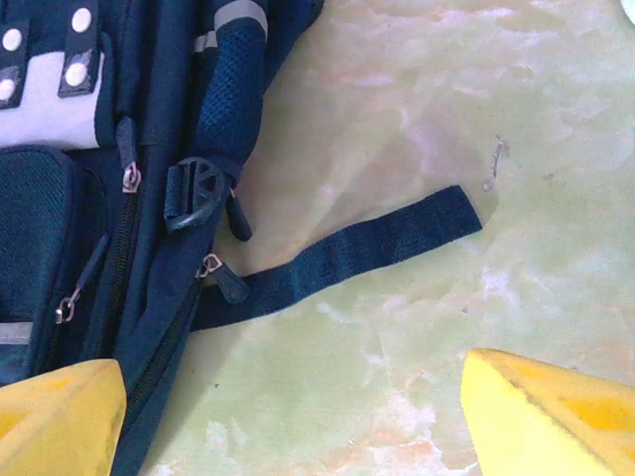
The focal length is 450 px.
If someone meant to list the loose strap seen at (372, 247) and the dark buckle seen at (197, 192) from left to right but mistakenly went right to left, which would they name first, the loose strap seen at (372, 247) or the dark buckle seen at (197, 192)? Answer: the loose strap
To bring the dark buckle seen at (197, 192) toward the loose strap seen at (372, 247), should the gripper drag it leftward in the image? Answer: no
